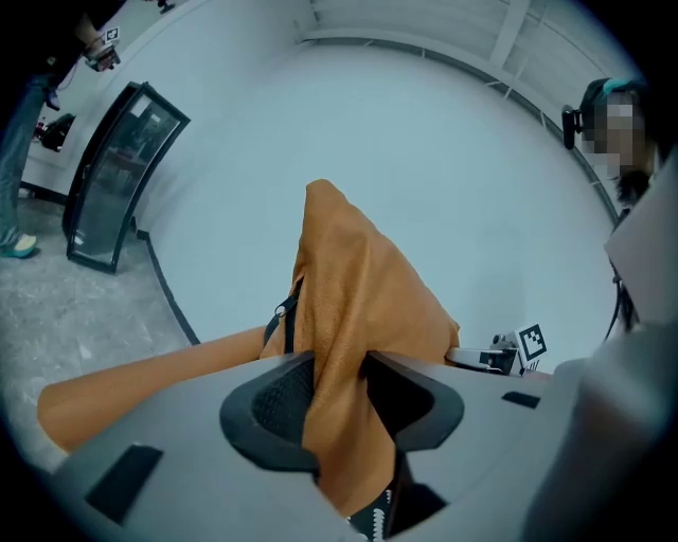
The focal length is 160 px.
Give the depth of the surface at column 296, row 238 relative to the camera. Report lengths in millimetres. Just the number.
635

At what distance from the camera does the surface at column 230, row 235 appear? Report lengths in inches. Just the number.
27.6

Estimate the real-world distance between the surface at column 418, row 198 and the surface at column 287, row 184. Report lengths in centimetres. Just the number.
57.4

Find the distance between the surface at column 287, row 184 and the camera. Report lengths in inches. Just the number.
26.2

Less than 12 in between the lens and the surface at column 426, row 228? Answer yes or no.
No

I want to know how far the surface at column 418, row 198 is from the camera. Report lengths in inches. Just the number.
22.4

